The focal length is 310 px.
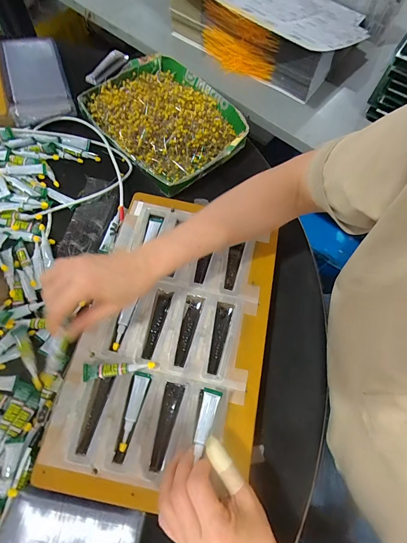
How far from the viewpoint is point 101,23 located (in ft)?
2.43

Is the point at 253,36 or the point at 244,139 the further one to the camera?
the point at 253,36

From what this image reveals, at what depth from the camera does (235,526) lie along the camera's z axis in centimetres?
25.0

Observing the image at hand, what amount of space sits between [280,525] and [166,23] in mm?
948

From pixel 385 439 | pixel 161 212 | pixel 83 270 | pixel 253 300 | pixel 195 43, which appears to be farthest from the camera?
pixel 195 43

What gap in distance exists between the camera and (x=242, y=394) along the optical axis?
37.0 cm

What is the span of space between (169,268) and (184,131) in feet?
1.02

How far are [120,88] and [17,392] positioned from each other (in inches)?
20.70

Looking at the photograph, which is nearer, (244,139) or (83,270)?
(83,270)

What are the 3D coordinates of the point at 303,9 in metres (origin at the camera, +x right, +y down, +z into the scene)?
(0.234, -0.613, 0.721)

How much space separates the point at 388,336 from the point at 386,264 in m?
0.06

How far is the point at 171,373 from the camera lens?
375 millimetres

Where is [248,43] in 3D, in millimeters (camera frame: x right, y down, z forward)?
(90, -454, 613)

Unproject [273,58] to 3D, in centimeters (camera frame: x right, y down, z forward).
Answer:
(13.9, -42.4, 61.5)

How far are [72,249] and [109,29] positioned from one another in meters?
0.61

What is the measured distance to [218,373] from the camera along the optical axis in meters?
0.38

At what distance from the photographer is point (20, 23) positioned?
104.3 centimetres

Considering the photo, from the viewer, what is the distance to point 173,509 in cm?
26.4

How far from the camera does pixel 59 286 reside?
312mm

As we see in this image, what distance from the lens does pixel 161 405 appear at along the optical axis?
0.36 m

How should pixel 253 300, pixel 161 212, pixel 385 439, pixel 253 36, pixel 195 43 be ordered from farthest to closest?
pixel 195 43 > pixel 253 36 > pixel 161 212 > pixel 253 300 > pixel 385 439

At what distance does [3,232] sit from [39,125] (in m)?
0.23

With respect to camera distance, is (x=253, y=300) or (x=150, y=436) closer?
(x=150, y=436)
